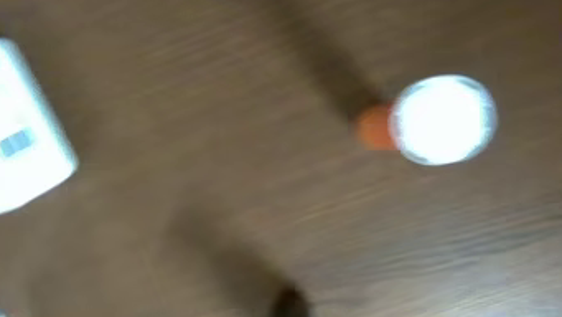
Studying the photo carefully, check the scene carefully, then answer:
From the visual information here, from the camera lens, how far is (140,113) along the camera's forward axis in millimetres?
348

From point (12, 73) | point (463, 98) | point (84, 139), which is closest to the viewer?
point (463, 98)

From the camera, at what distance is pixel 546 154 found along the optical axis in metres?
0.354

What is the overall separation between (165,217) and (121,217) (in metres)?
0.030

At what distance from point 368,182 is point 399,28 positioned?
0.325ft

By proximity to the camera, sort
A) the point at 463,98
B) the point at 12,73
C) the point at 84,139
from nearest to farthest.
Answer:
the point at 463,98 → the point at 12,73 → the point at 84,139

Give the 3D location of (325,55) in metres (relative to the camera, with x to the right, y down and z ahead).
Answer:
(0.028, -0.065, 0.348)

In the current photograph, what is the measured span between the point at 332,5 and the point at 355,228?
14.4 cm

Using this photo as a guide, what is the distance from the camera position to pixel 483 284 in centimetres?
35.8

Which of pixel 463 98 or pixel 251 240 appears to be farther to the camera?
pixel 251 240

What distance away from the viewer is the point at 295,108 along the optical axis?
350mm

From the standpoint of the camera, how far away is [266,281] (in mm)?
355

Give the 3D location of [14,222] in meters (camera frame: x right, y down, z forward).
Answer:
(-0.183, 0.043, 0.350)

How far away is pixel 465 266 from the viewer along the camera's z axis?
0.357 meters

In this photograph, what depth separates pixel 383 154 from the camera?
0.352m

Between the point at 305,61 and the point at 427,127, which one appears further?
the point at 305,61

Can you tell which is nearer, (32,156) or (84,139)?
(32,156)

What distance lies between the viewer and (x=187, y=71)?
0.347 m

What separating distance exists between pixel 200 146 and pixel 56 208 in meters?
0.107

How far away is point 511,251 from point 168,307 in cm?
22.9

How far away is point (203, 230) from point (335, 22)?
0.159 meters

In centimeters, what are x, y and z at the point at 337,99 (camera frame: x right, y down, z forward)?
(3.5, -3.7, 35.0)

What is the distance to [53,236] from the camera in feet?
1.151
